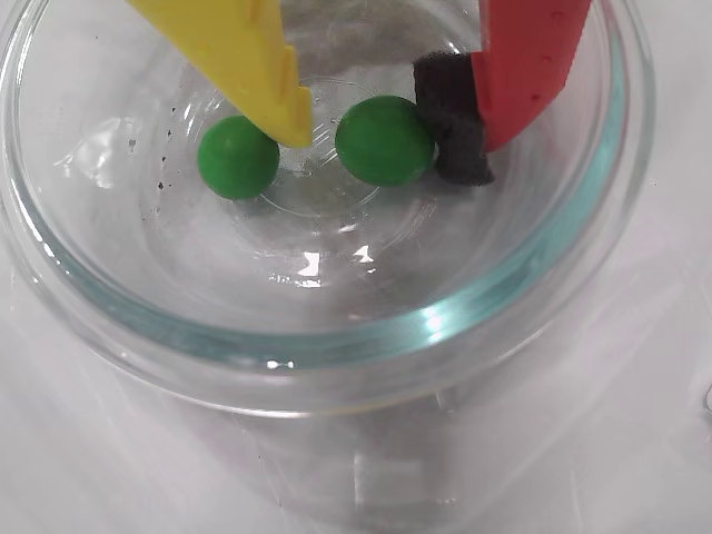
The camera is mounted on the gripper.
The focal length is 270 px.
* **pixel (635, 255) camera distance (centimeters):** 11.1
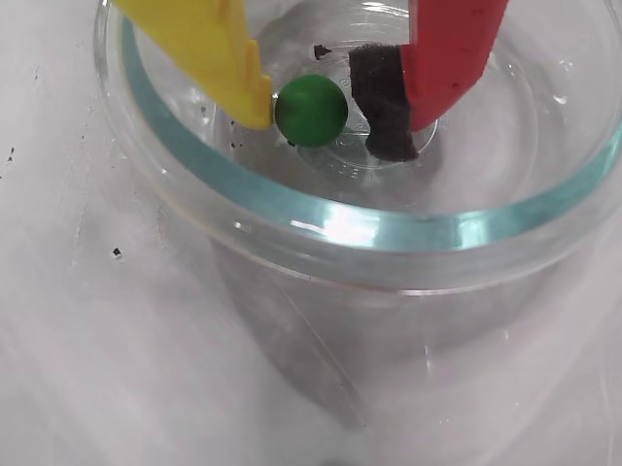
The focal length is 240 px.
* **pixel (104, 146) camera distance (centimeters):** 11.5
